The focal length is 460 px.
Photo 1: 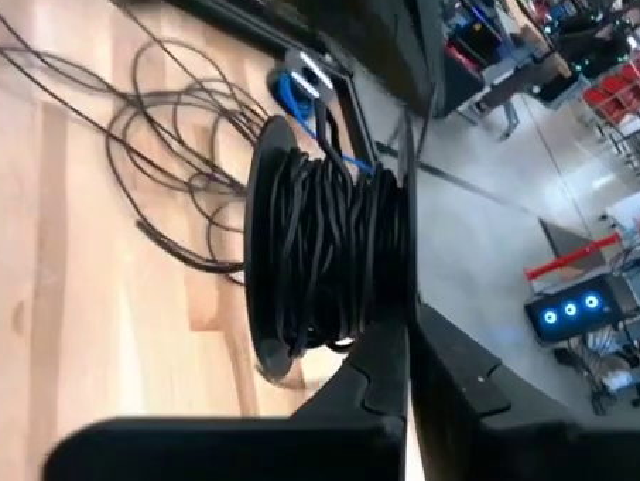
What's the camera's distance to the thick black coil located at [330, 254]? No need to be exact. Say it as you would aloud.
Eleven centimetres.

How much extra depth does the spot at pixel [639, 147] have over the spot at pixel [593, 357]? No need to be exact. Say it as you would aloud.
Two hundred four centimetres.

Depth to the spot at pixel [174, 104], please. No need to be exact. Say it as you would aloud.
Thirty-nine centimetres.

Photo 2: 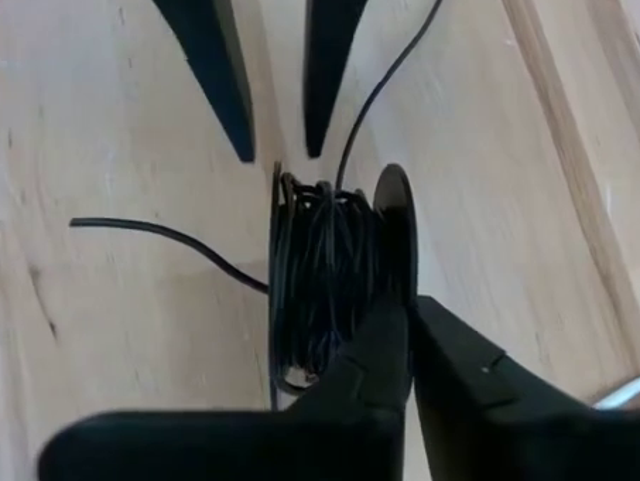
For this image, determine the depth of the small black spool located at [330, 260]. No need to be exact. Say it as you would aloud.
Twelve centimetres.

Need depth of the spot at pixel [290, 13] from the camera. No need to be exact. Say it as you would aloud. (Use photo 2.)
Eighteen centimetres.

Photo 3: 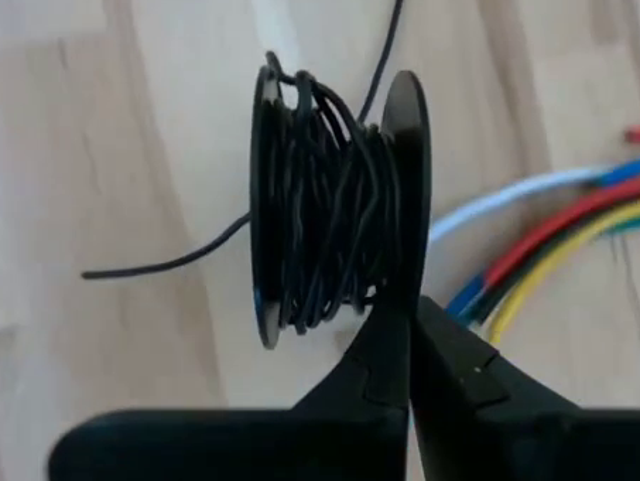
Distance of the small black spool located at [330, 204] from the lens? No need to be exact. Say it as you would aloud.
Ten centimetres.

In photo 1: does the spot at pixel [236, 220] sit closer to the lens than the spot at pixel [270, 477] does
No.

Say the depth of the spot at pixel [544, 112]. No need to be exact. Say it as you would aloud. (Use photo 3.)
Fifteen centimetres.

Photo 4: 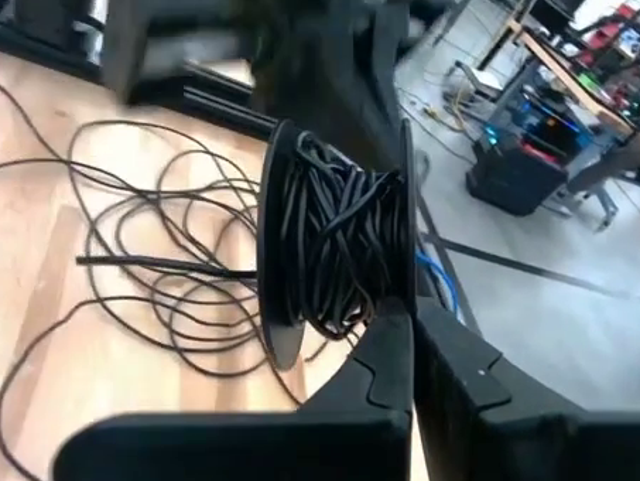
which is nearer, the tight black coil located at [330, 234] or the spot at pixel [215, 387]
The tight black coil located at [330, 234].

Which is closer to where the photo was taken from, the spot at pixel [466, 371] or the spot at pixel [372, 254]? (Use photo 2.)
The spot at pixel [466, 371].

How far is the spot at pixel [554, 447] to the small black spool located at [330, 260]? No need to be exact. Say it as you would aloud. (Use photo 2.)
Eight centimetres.

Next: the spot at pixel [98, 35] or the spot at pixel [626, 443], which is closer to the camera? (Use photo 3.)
The spot at pixel [626, 443].

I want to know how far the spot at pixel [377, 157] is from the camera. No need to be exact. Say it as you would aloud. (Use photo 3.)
Eleven centimetres.

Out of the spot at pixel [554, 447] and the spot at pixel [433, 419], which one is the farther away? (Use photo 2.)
The spot at pixel [433, 419].

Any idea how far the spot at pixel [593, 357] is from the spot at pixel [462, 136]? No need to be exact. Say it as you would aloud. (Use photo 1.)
One hundred seventy-nine centimetres.

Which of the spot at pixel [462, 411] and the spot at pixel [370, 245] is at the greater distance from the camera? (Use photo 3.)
The spot at pixel [370, 245].

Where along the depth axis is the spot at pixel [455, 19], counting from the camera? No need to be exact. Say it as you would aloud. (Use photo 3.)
Fifteen centimetres.

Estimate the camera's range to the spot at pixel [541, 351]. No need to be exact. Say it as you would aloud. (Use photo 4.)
One hundred ninety-three centimetres.

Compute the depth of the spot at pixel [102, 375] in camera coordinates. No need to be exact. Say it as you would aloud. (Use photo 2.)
Fifteen centimetres.

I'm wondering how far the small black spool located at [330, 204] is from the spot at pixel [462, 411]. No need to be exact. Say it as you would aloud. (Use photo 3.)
Six centimetres.

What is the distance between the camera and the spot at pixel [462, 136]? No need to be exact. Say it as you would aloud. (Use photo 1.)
Three hundred twenty centimetres.

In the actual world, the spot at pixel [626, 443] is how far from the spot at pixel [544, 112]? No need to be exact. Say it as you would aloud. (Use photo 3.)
Fourteen centimetres.

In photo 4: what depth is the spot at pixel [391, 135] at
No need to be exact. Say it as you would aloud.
Twenty centimetres.

